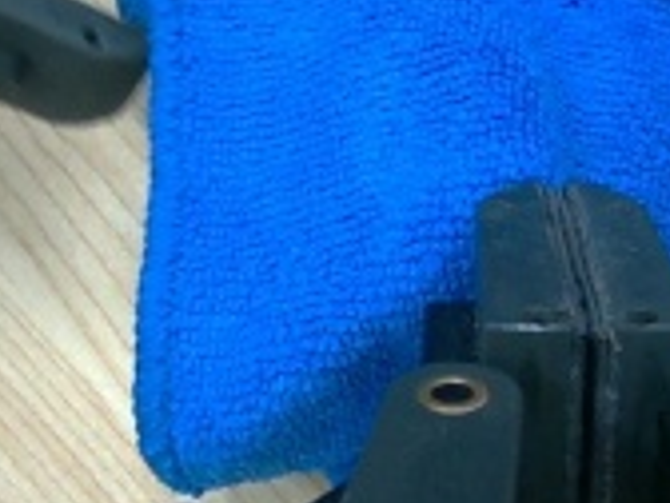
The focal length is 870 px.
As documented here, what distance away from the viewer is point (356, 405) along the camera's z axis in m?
0.102

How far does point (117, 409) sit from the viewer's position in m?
0.168

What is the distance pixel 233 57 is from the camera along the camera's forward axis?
0.136 meters

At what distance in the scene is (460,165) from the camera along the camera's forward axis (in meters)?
0.112

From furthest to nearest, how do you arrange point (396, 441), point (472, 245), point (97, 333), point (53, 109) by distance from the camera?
1. point (97, 333)
2. point (53, 109)
3. point (472, 245)
4. point (396, 441)

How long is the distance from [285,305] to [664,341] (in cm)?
4.5

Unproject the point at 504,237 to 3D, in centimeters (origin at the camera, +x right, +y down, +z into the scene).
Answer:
(1.9, -0.2, 9.4)

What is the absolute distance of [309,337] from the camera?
102 millimetres

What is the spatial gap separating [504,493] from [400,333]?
41 mm

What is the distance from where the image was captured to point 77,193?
0.630 feet

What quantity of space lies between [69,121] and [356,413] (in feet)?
0.273

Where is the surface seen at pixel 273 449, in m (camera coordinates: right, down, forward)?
(-0.007, 0.023, 0.104)

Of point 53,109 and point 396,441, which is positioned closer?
point 396,441

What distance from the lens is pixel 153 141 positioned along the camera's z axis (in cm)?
13.3

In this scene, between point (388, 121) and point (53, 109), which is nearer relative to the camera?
point (388, 121)

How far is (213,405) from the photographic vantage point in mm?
105

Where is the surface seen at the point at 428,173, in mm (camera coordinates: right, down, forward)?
(12, -10, 111)

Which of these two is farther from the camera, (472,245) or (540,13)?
(540,13)

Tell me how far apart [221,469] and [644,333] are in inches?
2.08

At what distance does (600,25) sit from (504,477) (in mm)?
95

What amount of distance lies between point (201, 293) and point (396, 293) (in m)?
0.035

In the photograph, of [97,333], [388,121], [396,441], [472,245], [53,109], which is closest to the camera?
[396,441]

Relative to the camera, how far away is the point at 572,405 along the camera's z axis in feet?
0.258
